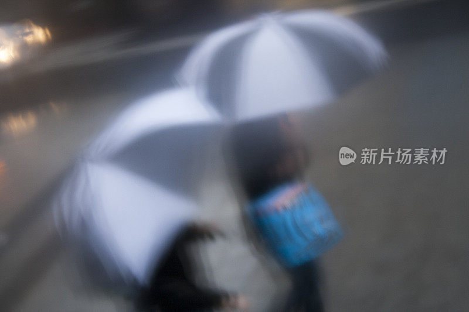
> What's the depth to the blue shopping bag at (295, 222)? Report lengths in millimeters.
around 2172 millimeters
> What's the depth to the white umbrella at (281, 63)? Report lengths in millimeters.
around 2026 millimeters
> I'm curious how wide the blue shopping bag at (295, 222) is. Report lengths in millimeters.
around 388 millimeters
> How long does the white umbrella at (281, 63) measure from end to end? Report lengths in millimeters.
around 965 millimeters
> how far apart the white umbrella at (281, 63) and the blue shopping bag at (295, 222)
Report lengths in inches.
around 31.1 inches
